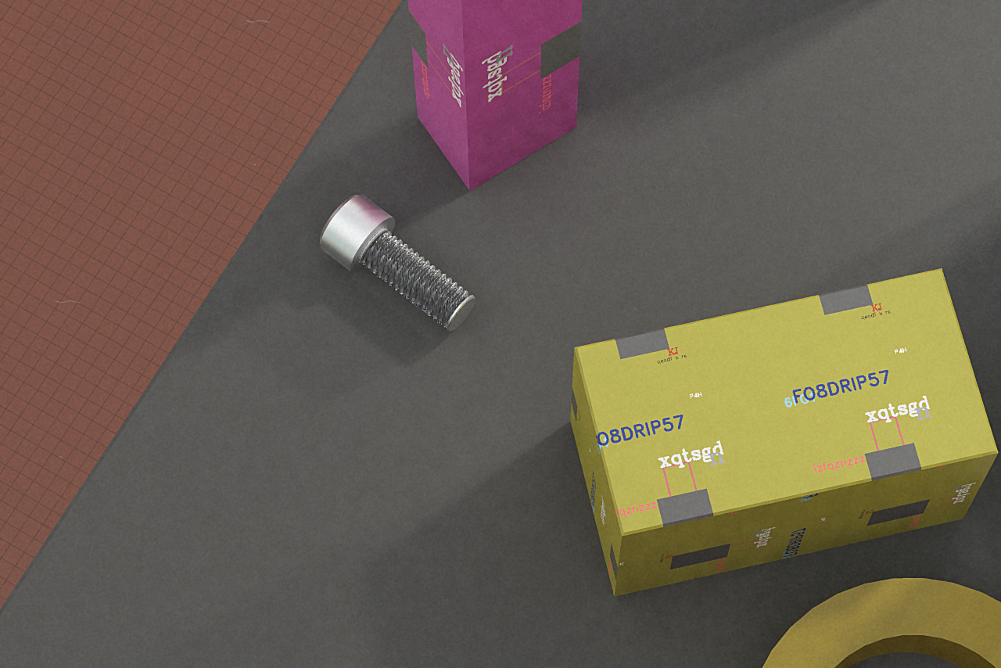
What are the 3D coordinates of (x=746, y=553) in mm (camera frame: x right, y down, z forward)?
(84, 75, 928)

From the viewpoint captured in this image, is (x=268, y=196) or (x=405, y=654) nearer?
(x=405, y=654)

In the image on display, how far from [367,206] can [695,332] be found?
14.2cm

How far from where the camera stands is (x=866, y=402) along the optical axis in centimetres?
88.7

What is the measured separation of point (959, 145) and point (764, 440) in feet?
0.589

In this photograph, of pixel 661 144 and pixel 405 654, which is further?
pixel 661 144

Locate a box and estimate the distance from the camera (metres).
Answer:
[779,431], 0.884 metres

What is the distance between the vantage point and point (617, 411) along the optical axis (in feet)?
2.908

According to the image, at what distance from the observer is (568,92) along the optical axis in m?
0.972

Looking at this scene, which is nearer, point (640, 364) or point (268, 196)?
point (640, 364)

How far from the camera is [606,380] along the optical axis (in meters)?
0.890

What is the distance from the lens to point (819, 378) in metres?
0.890

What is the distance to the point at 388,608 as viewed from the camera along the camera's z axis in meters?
0.942

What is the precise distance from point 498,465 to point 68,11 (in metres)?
0.900

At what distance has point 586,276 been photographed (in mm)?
985

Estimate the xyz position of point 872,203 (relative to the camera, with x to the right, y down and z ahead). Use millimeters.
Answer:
(136, -48, 995)

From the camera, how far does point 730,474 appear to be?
0.879 m

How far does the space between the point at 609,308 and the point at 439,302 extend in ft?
0.208
